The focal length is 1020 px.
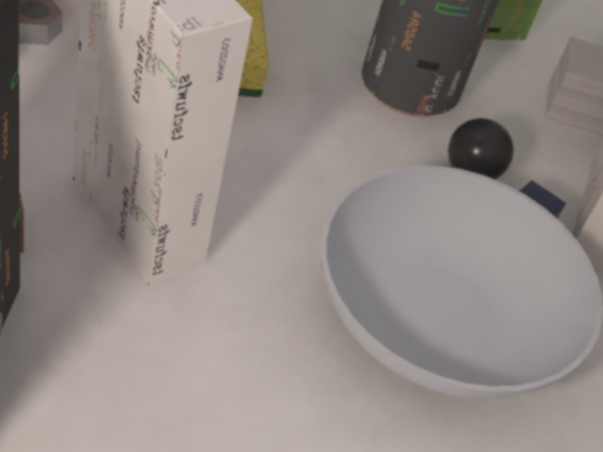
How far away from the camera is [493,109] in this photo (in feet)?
2.412

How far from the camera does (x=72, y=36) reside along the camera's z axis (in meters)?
0.701

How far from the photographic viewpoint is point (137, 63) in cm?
48.5

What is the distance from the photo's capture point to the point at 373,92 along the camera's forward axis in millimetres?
711

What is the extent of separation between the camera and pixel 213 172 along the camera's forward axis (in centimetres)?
52.7

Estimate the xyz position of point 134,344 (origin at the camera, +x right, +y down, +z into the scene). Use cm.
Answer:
(-8.9, 6.3, 53.9)

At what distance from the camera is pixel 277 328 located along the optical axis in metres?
0.564

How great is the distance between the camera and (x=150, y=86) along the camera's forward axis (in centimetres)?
48.3

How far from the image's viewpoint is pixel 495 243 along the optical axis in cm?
62.0

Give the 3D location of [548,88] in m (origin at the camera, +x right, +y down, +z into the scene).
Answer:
(0.185, -0.103, 0.764)

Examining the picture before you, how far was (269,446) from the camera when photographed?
514mm
